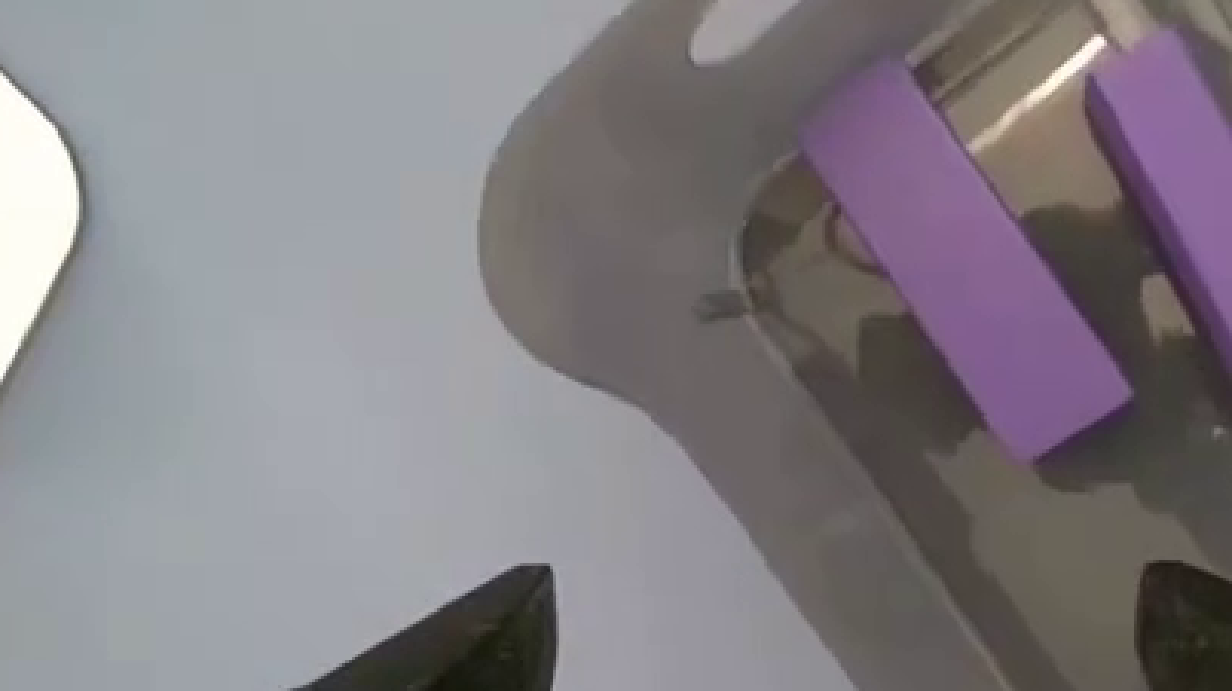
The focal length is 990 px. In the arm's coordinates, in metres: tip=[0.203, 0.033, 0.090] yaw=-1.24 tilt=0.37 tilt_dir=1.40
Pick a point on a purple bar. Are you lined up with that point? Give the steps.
Purple bar: pixel (998, 316)
Where the gripper would land: (958, 438)
Offset right in the image: about 0.008 m
Offset up in the image: about 0.027 m
Image right, in the arm's axes = (cos(yaw), sin(yaw)) = (cos(-1.24), sin(-1.24)) = (0.325, -0.946)
Image up, in the arm's axes = (-sin(yaw), cos(yaw)) = (0.946, 0.325)
Move = offset right * image right + offset up * image up = 0.008 * (0.325, -0.946) + 0.027 * (0.946, 0.325) = (0.028, 0.001) m
Goal = tip + move = (0.203, 0.033) + (0.028, 0.001) = (0.231, 0.034) m
Length of the move = sqrt(0.028^2 + 0.001^2) = 0.028 m
Lined up (within 0.02 m)? 0.028 >= 0.02, so no
